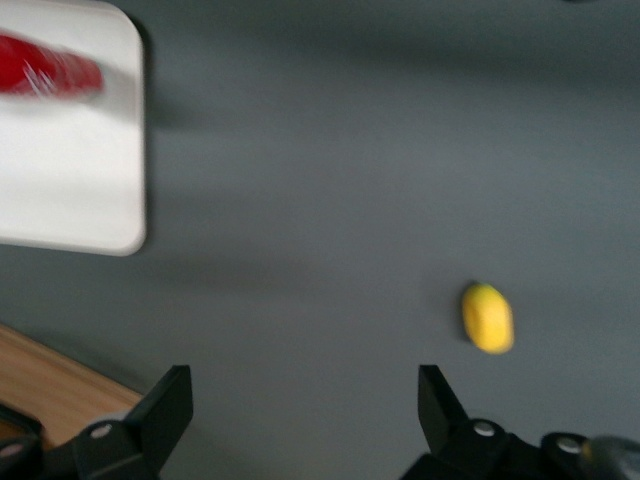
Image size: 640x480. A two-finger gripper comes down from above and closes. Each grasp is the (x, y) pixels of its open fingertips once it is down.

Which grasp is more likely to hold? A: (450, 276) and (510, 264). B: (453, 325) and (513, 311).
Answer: B

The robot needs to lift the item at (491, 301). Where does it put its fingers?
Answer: [[458, 317], [509, 309]]

